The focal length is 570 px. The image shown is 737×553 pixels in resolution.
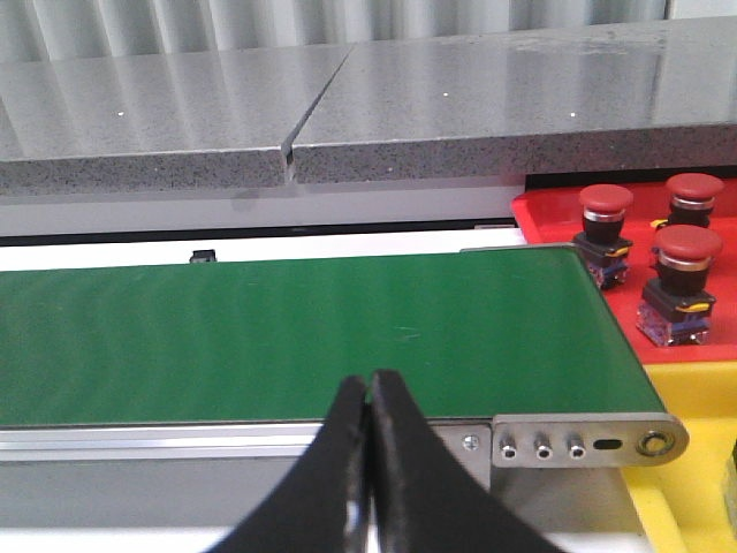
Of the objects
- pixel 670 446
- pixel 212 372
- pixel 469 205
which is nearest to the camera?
pixel 670 446

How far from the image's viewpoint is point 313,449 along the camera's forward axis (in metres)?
0.08

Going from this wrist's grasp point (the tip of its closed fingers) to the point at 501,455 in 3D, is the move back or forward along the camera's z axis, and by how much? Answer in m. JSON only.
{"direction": "forward", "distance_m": 0.134}

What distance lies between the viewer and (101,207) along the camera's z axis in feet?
1.91

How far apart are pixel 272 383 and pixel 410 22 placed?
0.94 meters

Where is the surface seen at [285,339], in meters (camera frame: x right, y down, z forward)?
(-0.043, 0.041, 0.309)

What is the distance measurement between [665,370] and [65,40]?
120.6 centimetres

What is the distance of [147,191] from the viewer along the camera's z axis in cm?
55.5

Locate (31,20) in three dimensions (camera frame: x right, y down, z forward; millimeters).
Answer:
(-654, -477, 1122)

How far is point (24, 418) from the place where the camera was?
270mm

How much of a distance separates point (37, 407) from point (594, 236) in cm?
37.3

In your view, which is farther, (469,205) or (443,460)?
(469,205)

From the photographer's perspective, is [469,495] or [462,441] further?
[462,441]

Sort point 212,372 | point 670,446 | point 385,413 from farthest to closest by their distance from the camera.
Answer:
point 212,372
point 670,446
point 385,413

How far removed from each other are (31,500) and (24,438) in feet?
0.15

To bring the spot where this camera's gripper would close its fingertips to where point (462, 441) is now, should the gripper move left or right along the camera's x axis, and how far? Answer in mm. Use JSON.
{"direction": "right", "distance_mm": 40}

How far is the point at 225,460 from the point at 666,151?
0.44 metres

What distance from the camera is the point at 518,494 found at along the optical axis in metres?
0.28

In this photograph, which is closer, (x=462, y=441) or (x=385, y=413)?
(x=385, y=413)

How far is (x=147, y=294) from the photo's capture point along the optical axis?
1.178 ft

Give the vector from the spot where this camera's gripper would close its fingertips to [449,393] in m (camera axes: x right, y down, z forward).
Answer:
(0.036, 0.028, 0.147)

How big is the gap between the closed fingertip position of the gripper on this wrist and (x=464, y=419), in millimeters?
143

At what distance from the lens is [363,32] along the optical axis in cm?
105.5

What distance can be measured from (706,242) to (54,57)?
47.34 inches

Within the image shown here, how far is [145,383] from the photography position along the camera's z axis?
0.29 m

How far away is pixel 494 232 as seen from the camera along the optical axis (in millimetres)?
550

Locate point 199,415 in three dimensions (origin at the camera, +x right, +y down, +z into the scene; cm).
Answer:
(-7.6, 7.0, 26.4)
